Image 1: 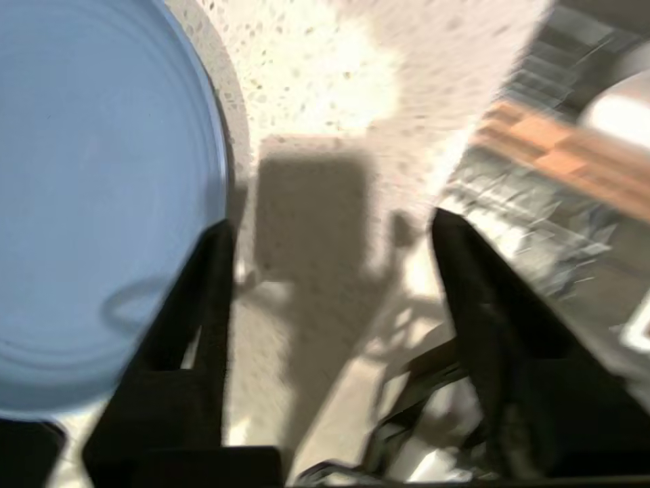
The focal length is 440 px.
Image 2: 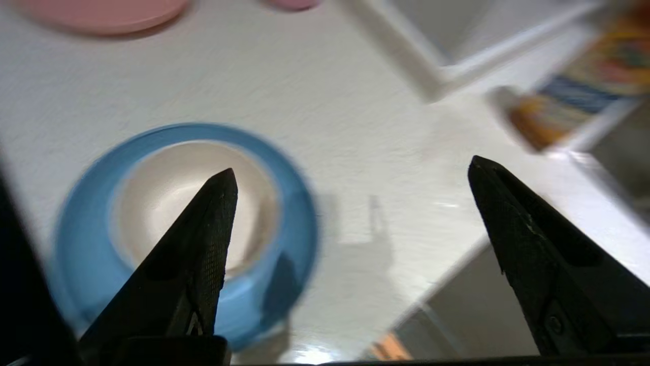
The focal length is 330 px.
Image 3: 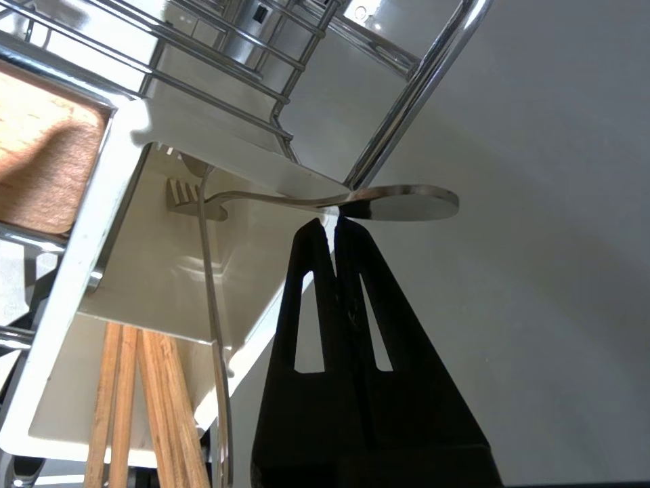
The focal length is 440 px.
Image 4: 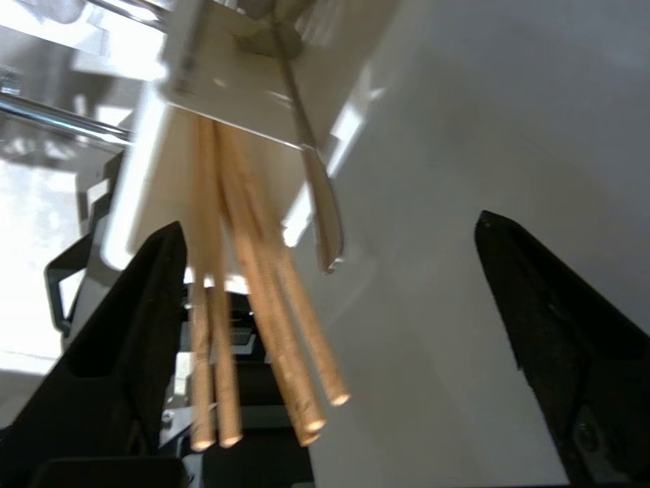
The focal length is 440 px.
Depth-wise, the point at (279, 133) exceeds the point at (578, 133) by 0.04 meters.
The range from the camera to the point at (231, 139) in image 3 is 0.13 meters.
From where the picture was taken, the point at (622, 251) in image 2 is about 0.36 meters away.
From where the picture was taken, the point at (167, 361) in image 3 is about 0.20 meters away.
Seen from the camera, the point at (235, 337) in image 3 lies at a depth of 0.18 meters.
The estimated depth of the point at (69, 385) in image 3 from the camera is 0.19 meters.
